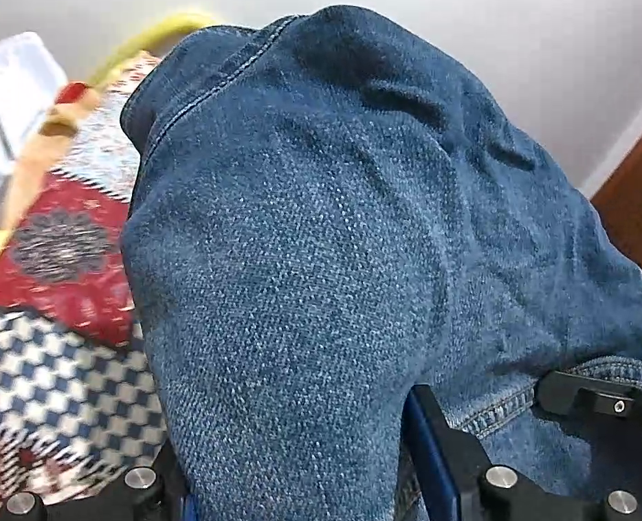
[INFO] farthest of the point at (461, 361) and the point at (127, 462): The point at (127, 462)
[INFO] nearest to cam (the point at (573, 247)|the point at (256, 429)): The point at (256, 429)
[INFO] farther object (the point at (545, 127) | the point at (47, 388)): The point at (545, 127)
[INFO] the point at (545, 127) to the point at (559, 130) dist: 10.4 cm
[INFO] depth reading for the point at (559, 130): 180.6 cm
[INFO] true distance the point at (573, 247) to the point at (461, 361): 9.3 cm
